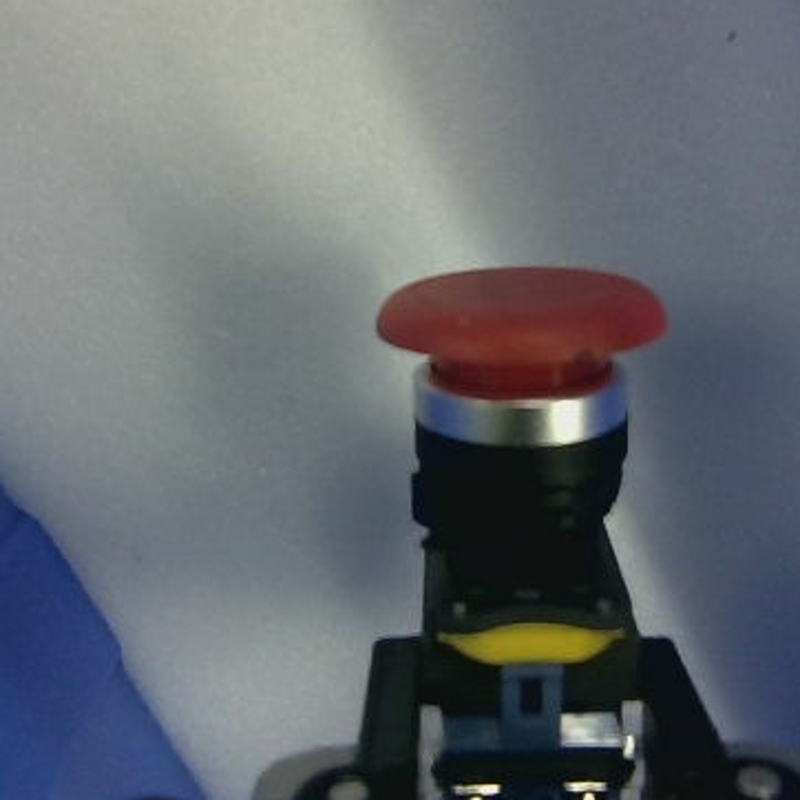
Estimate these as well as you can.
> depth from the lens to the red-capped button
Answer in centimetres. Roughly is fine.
Estimated at 14 cm.
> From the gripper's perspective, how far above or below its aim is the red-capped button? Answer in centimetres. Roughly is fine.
I'd say 6 cm up.
